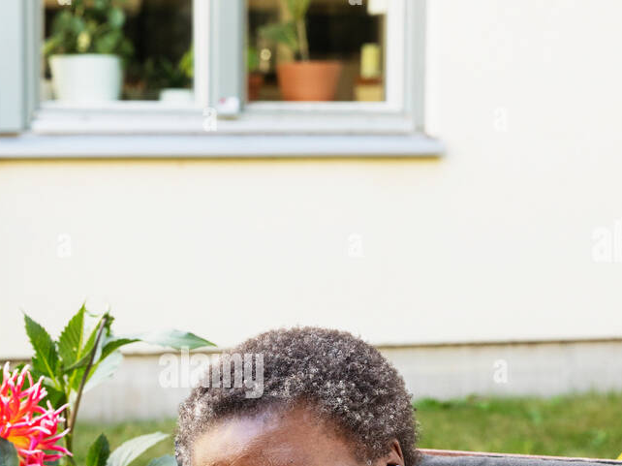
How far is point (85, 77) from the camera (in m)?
6.996
